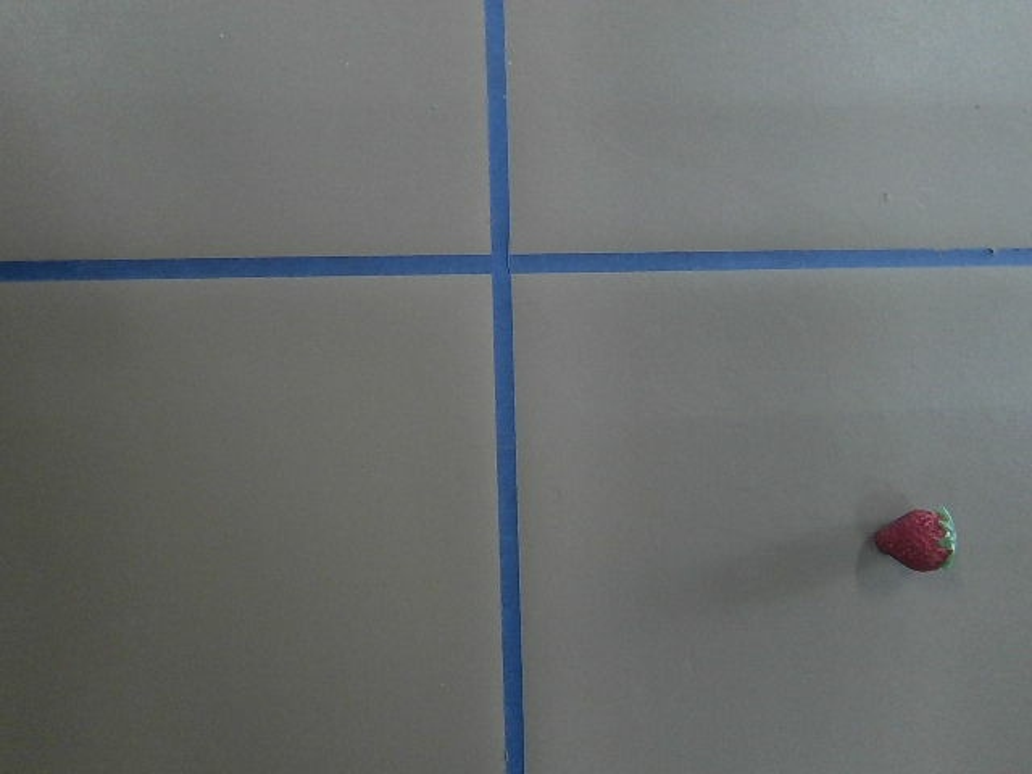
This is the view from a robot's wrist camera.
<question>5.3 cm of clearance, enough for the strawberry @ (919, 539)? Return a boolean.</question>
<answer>True</answer>
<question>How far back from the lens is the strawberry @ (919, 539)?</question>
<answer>0.376 m.</answer>
